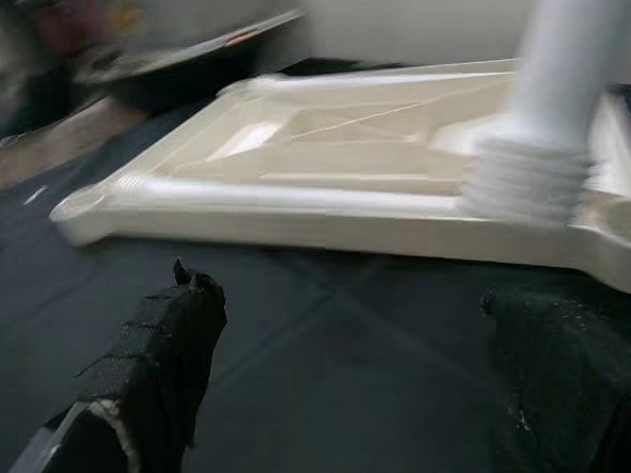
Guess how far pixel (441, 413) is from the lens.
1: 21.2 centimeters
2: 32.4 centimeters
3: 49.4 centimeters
1
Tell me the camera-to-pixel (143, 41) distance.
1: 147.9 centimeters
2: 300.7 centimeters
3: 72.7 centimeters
3
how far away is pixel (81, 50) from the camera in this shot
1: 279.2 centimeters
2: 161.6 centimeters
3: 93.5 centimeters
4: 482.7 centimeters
3
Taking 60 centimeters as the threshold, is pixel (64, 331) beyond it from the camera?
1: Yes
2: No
2
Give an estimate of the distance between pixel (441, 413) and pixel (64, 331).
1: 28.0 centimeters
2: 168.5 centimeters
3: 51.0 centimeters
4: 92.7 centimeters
1
